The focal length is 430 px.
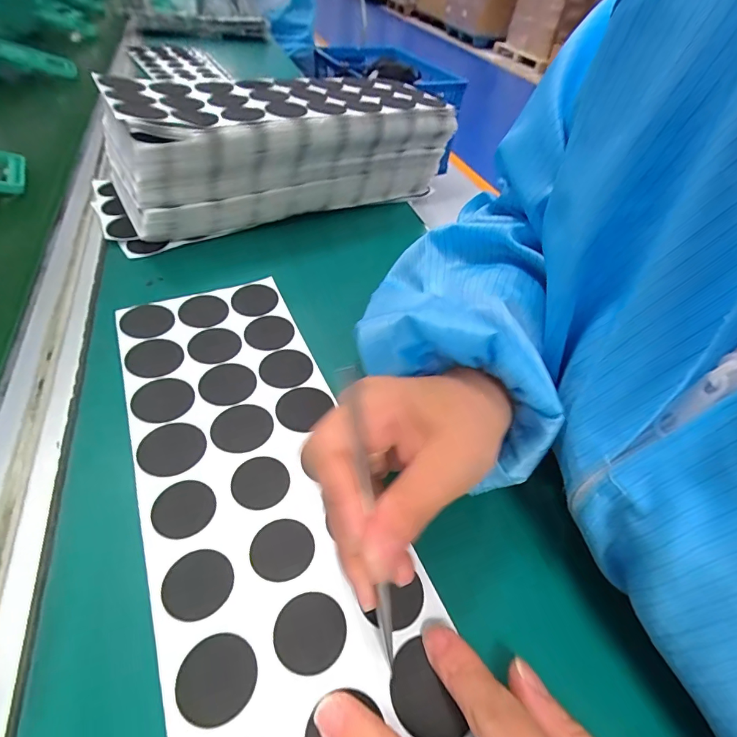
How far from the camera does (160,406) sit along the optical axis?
0.819ft

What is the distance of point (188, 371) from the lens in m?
0.273

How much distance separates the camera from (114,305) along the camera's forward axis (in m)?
0.304

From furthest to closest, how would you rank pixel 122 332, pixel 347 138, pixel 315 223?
pixel 315 223
pixel 347 138
pixel 122 332

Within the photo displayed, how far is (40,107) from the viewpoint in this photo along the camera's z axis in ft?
2.288

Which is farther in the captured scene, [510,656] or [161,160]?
[161,160]

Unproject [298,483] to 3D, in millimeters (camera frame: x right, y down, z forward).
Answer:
(-37, 60, 222)

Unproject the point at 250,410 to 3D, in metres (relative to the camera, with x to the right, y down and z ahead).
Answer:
(-0.070, 0.025, 0.254)

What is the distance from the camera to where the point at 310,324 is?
31.7 cm

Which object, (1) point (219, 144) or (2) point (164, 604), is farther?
(1) point (219, 144)

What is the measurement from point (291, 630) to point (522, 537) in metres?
0.120

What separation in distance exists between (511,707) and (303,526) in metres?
0.110

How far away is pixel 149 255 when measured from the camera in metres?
0.352

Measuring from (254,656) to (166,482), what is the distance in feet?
0.305

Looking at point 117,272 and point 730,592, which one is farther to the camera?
point 117,272

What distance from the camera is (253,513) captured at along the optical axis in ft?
0.694

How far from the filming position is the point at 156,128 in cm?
29.3

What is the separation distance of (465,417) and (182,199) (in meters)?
0.288

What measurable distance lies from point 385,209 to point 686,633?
0.420 meters

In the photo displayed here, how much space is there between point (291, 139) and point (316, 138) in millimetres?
23

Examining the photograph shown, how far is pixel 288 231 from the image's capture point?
410 millimetres

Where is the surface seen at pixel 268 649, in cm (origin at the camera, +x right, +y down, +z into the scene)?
(-4.1, 11.4, 17.3)

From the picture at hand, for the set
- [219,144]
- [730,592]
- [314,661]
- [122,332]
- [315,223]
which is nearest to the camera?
[730,592]
